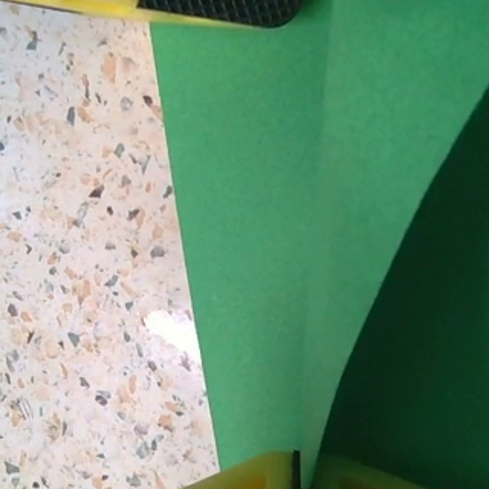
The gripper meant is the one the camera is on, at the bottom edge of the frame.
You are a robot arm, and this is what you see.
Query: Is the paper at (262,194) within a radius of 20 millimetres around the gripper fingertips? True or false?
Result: false
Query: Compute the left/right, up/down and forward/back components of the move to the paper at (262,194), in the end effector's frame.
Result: 7 millimetres left, 40 millimetres up and 21 millimetres forward
